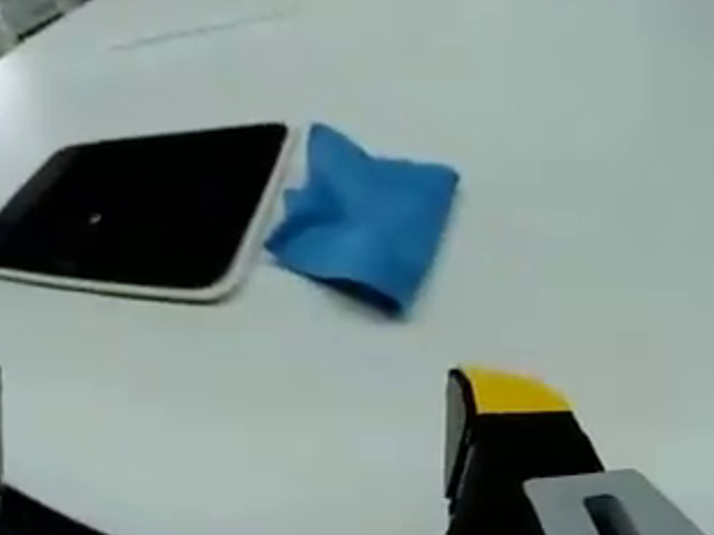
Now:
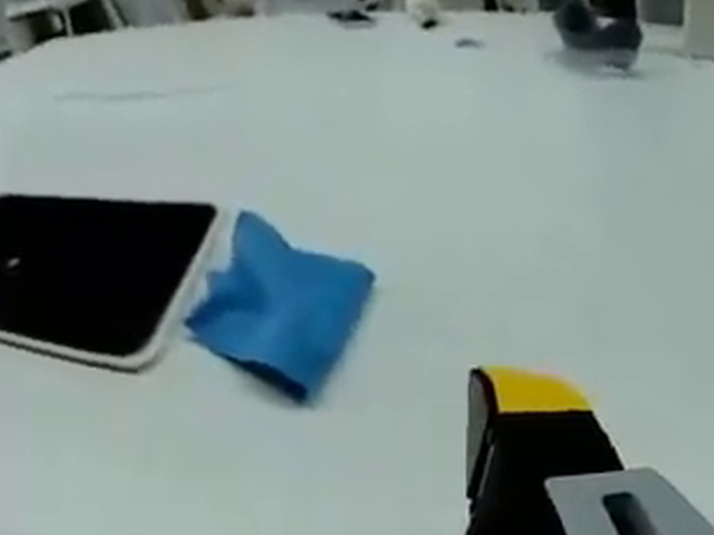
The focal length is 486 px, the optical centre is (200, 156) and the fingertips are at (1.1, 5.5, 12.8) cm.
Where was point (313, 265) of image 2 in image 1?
[394, 172]
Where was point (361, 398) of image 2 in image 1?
[456, 308]
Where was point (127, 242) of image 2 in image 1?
[198, 174]
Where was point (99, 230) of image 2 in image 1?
[169, 166]
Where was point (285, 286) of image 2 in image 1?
[366, 196]
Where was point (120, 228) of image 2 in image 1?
[190, 160]
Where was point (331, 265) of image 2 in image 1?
[413, 169]
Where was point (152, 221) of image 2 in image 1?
[222, 148]
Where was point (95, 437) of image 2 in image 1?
[178, 376]
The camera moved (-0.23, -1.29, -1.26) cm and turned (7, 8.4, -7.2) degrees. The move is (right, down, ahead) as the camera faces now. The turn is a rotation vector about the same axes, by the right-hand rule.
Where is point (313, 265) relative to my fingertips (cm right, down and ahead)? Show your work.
Same point in image 1: (394, 172)
Lens distortion: too large to triangulate
Depth ≈ 26.6 cm
Right of the camera ≈ 6.4 cm
Down from the camera ≈ 6.2 cm
From the fingertips = (right, down, depth) - fingertips = (6.4, 6.2, 26.6) - (1.1, 5.5, 12.8) = (5.3, 0.7, 13.8) cm
Would closing now pinch that exact spot? no
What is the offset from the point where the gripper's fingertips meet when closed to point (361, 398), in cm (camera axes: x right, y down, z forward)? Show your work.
Same point in image 1: (456, 308)
Lens distortion: too large to triangulate
Depth ≈ 19.7 cm
Right of the camera ≈ 7.5 cm
Down from the camera ≈ 11.2 cm
From the fingertips = (right, down, depth) - fingertips = (7.5, 11.2, 19.7) - (1.1, 5.5, 12.8) = (6.4, 5.7, 6.9) cm
Would closing now pinch that exact spot? no
